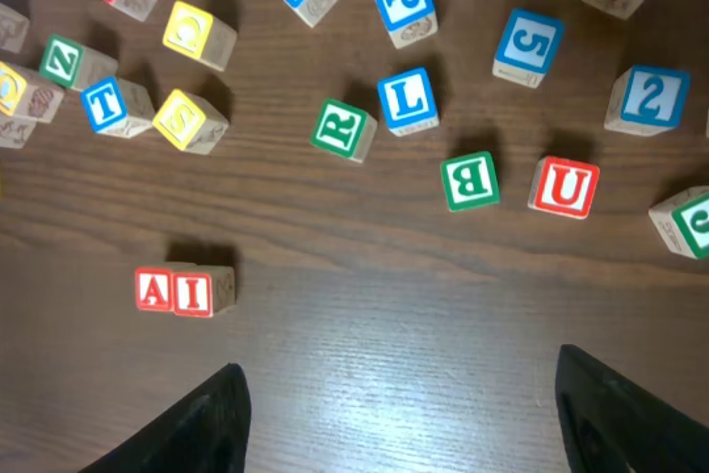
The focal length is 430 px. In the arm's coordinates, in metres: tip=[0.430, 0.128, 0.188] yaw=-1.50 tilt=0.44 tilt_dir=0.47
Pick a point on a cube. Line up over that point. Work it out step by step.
Cube: pixel (697, 218)
Where the gripper would land: (442, 278)
Gap right in the image ≈ 0.139 m
Gap up in the image ≈ 0.040 m
Image right, in the arm's axes = (cos(yaw), sin(yaw)) = (cos(-1.50), sin(-1.50)) = (0.071, -0.997)
Image up, in the arm's axes = (-sin(yaw), cos(yaw)) = (0.997, 0.071)
Move = gap right × image right + gap up × image up = 0.139 × (0.071, -0.997) + 0.040 × (0.997, 0.071) = (0.050, -0.136) m
Target = tip + move = (0.430, 0.128) + (0.050, -0.136) = (0.480, -0.008) m
Length of the move = √(0.050² + (-0.136)²) = 0.145 m
Already lined up (within 0.02 m)? 0.145 ≥ 0.02, so no
